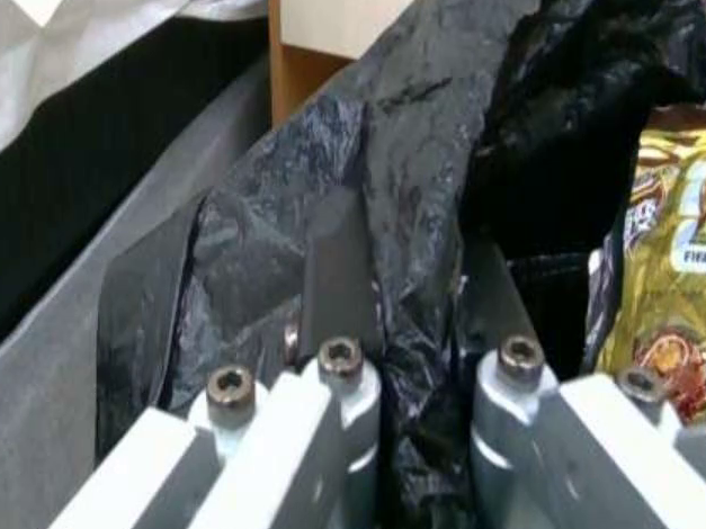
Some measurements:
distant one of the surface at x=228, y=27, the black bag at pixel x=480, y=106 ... surface at x=228, y=27
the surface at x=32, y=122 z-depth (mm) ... 386
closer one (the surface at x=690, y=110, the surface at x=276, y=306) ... surface at x=276, y=306
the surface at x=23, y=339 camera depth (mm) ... 413
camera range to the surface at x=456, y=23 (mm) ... 132
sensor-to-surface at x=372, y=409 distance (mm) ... 92
